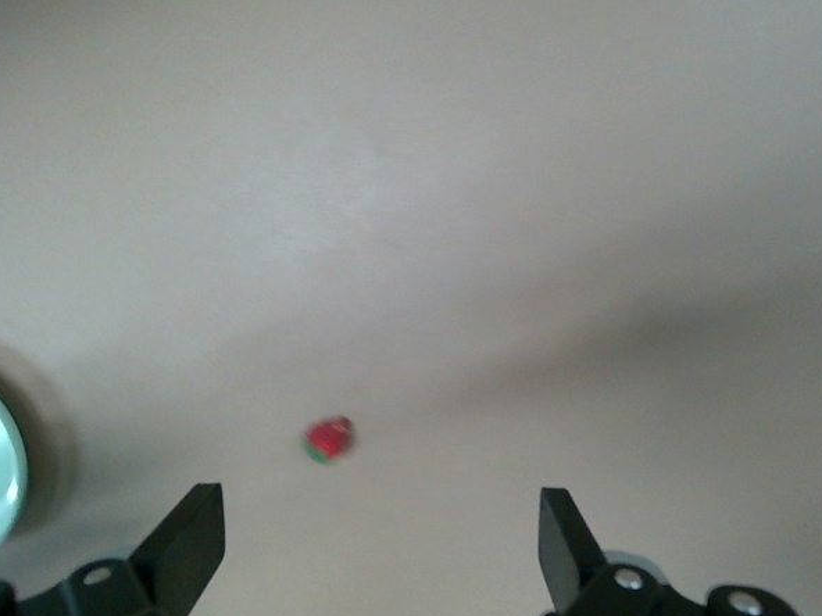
Prompt: Fingertips to the small red strawberry at (326, 439), what's the distance? Measure in m.
Response: 0.277 m

